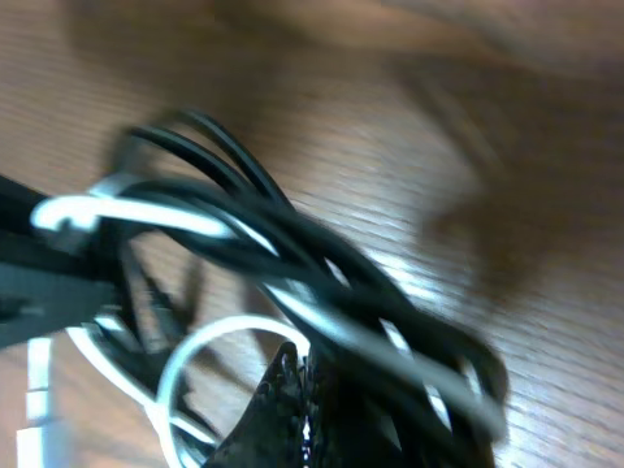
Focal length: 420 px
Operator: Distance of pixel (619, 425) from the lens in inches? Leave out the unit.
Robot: 4.5
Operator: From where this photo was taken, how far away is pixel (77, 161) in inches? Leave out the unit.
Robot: 7.3
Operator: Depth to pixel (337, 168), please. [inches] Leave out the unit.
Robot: 5.3
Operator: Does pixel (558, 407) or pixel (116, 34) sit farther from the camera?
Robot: pixel (116, 34)
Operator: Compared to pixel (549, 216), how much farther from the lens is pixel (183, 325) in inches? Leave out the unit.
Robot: 2.3
